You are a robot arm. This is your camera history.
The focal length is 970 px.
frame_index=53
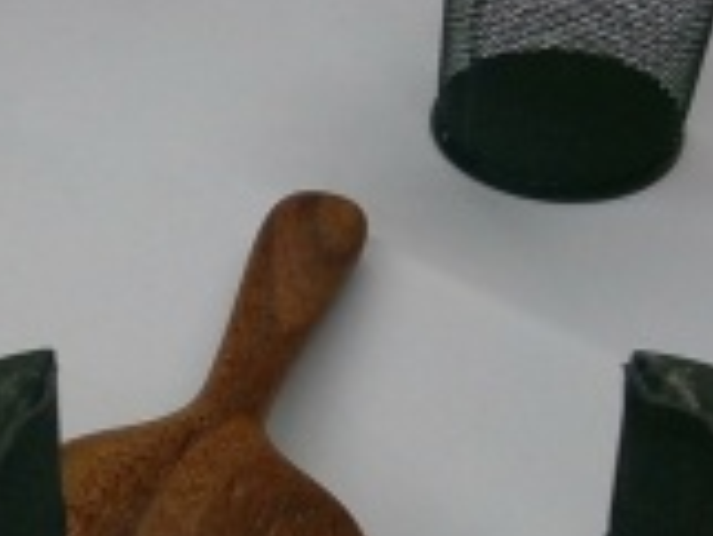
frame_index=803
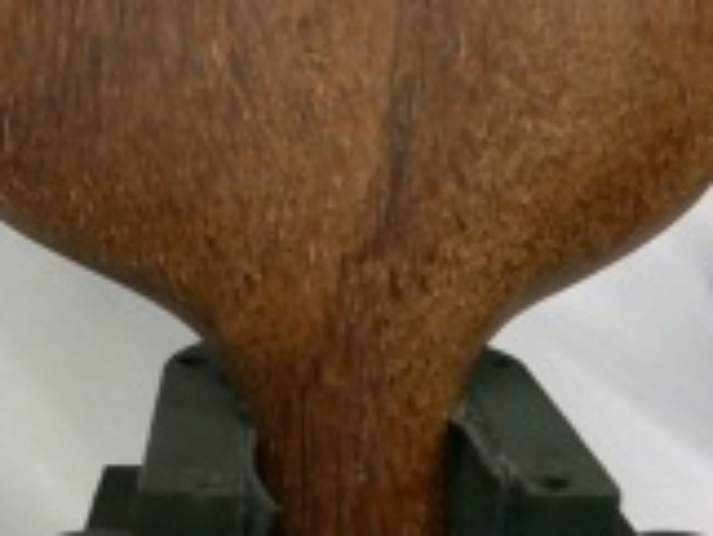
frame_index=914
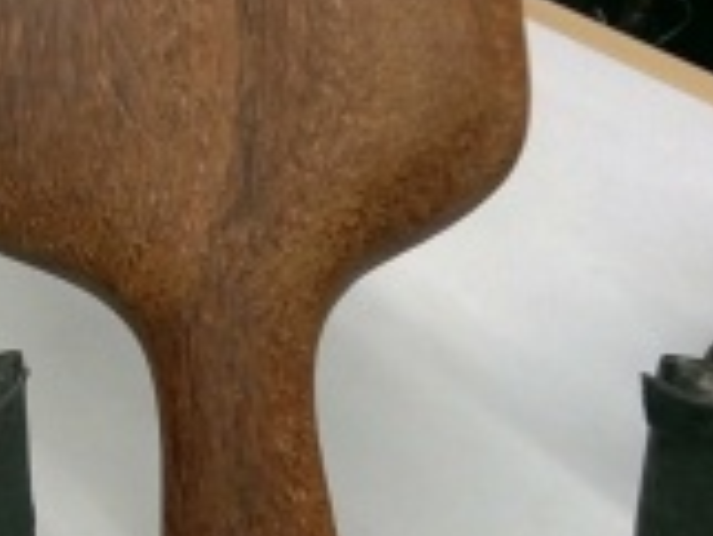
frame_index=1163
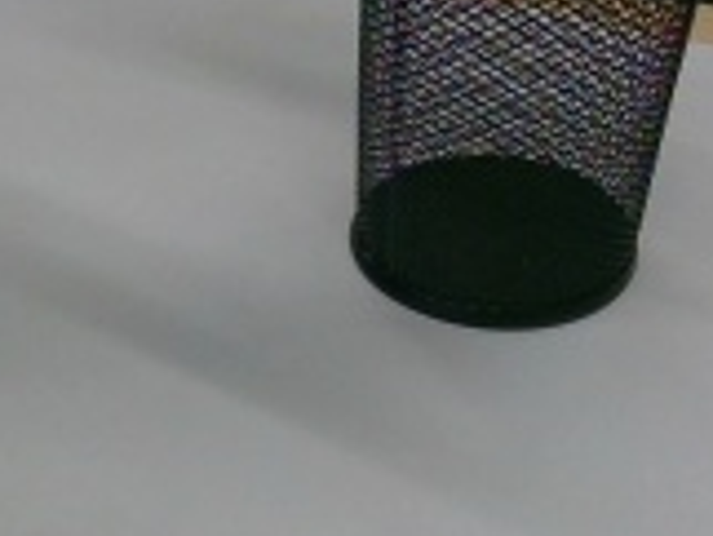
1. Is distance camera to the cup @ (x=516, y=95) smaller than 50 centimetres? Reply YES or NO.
YES.
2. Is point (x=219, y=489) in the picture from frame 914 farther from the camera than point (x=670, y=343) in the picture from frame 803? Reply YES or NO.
NO.
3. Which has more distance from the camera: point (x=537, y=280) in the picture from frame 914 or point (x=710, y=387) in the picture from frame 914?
Point (x=537, y=280) in the picture from frame 914.
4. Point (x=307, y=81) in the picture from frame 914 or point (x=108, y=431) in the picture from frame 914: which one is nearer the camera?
Point (x=307, y=81) in the picture from frame 914.
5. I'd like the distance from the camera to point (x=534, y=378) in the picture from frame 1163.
24.7 centimetres.
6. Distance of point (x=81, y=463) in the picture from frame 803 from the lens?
18.2 centimetres.
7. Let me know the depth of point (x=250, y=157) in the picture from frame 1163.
33.5 centimetres.
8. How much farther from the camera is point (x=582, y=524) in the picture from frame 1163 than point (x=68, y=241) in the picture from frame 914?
10.8 centimetres.
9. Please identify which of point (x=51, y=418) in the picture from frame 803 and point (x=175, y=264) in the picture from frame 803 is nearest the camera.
Point (x=175, y=264) in the picture from frame 803.
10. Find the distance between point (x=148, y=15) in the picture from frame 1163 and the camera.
43.3 centimetres.
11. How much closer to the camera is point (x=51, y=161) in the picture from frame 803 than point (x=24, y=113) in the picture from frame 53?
26.7 centimetres.
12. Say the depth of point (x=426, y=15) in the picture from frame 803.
8.4 centimetres.
